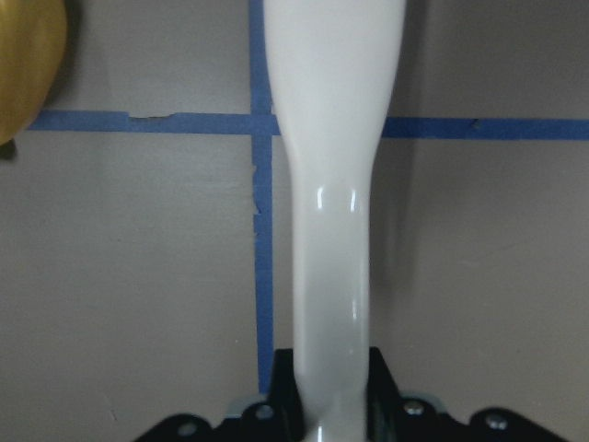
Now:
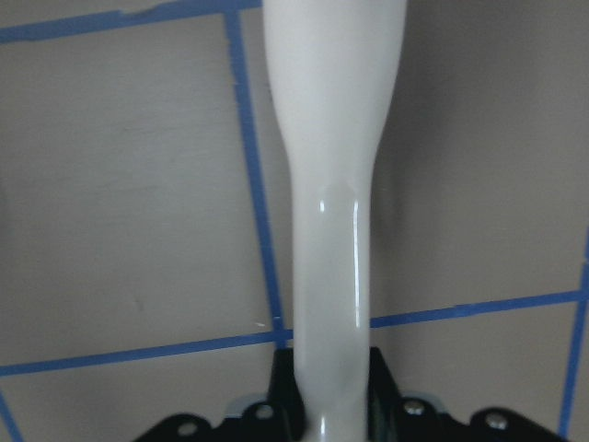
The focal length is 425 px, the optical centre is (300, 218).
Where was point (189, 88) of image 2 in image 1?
[199, 210]
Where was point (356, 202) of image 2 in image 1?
moved
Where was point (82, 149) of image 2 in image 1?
[64, 253]
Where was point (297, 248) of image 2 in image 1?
moved
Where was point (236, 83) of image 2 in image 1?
[256, 212]
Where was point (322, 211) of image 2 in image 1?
moved
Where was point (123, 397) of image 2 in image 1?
out of view
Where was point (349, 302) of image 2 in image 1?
moved
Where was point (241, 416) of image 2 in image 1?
on the gripper
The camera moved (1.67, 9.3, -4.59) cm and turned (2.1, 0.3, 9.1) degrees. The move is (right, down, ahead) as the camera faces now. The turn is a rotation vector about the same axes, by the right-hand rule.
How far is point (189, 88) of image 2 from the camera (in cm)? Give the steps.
In image 1: (199, 210)
Lens distortion: small
Corrected for the turn = (199, 210) rotated by (-2.1, -0.3, -9.1) degrees = (198, 242)
Parallax in y = 242 - 88 = 154 px
Pixels from centre = 242 - 218 = 24 px
Depth = (focal length * move down - pixels from centre * move ahead) / parallax = (425 * 9.3 - 24 * (-4.59)) / 154 = (3952.5 - (-110.16)) / 154 = 4062.66 / 154 = 26.4 cm
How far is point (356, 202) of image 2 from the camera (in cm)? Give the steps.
In image 1: it moved, so can't triangulate
Depth by eye ≈ 13.0 cm
